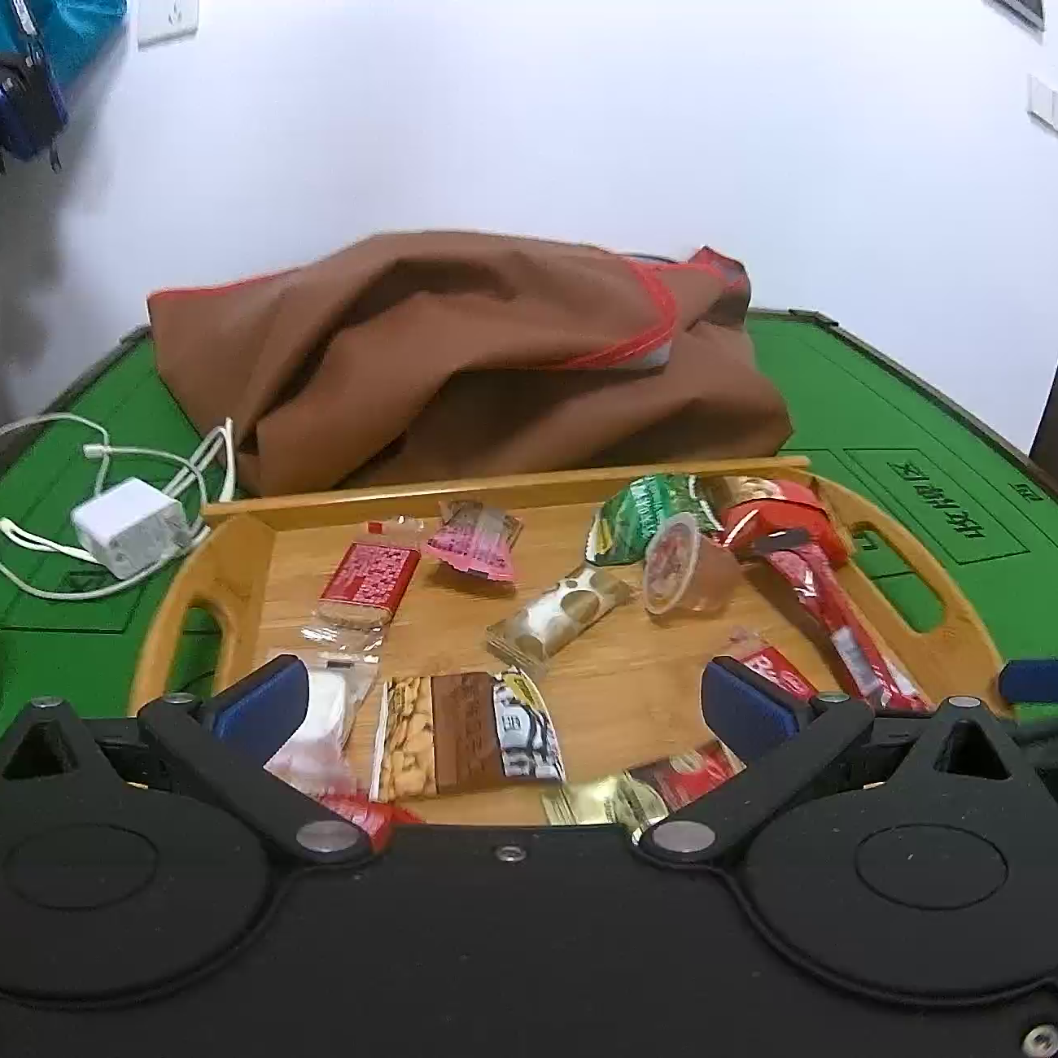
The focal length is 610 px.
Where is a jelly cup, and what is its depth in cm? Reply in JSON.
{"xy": [683, 566], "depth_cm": 25.7}
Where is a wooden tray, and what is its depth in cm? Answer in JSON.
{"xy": [232, 561], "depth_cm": 27.7}
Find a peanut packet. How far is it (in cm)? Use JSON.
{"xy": [459, 732], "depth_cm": 20.5}
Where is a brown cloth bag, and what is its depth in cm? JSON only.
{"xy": [464, 367], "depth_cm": 29.5}
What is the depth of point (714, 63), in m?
0.611
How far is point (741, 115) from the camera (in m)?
0.655
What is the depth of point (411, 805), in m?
0.194
